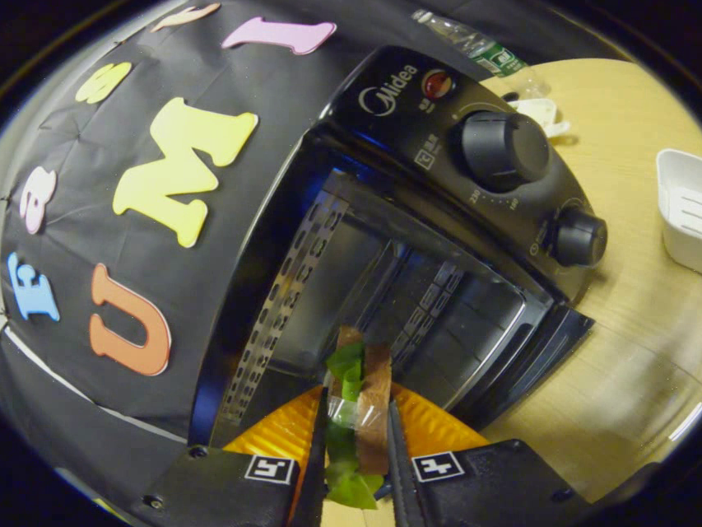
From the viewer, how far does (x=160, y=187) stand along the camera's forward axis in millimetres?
475

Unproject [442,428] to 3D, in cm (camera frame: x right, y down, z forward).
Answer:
(3.6, 7.1, 7.8)

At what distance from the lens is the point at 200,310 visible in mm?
571

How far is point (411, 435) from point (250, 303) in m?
0.084

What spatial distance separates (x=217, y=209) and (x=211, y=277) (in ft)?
0.579

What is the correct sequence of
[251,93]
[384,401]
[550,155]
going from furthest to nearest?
[251,93] → [384,401] → [550,155]

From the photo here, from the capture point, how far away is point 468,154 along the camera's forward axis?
0.082m

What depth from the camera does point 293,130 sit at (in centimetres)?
49.3

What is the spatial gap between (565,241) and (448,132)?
83mm

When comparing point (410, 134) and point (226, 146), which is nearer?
point (410, 134)

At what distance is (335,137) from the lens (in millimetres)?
75

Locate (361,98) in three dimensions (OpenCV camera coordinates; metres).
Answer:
(0.004, -0.061, 0.070)

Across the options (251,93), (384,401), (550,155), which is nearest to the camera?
(550,155)

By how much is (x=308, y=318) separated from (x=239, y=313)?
0.348m

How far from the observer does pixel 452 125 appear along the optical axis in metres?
0.079

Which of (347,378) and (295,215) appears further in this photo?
(347,378)

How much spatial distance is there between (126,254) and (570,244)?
786mm

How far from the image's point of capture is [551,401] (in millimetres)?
121

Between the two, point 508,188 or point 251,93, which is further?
point 251,93

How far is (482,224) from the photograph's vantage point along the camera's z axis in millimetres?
99

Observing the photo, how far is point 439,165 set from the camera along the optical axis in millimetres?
84

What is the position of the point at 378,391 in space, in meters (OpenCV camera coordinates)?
(0.014, 0.068, 0.111)

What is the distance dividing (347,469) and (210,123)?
0.677 meters
